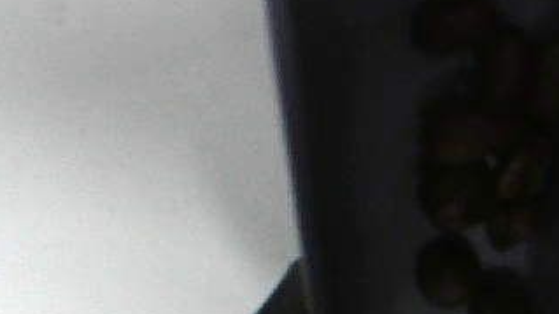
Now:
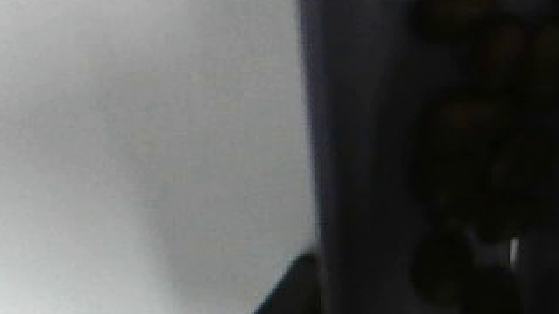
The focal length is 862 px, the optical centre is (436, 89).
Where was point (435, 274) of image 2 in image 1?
moved
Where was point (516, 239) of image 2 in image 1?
moved
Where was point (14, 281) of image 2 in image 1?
out of view
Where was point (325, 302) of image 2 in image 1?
on the gripper
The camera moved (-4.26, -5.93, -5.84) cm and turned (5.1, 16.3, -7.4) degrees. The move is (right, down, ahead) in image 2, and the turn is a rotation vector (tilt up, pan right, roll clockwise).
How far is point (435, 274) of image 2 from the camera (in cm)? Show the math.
Match in image 1: it moved, so can't triangulate
Depth ~ 10.9 cm
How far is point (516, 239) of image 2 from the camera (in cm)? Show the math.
Match in image 1: it moved, so can't triangulate
Depth ~ 10.9 cm
